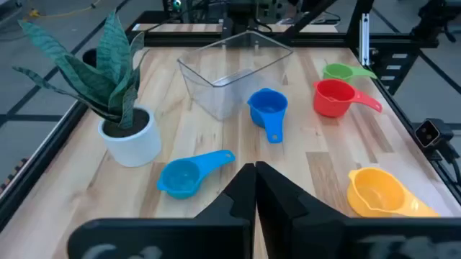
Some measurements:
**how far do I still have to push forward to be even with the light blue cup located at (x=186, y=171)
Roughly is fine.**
approx. 258 millimetres

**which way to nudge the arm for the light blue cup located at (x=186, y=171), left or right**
left

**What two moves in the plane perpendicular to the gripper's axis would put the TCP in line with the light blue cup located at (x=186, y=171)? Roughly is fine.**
left by 91 millimetres / down by 146 millimetres

